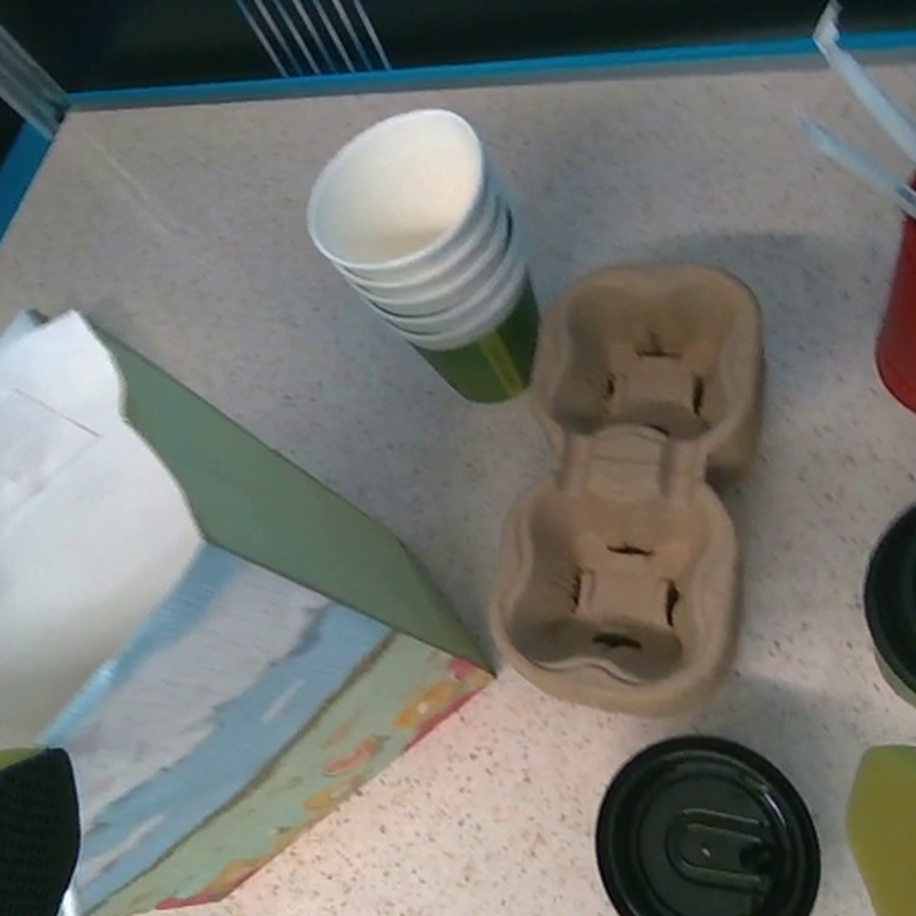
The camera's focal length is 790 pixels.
**Question:** Starting a slow upward pan at the bottom of the picture, which would a viewer see before the other: the black lid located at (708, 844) or the brown pulp cup carrier?
**Answer:** the black lid

**Question:** Splitting the photo down the middle, which half would be safe to throw away if the black lid is needed, right or left?
**Answer:** left

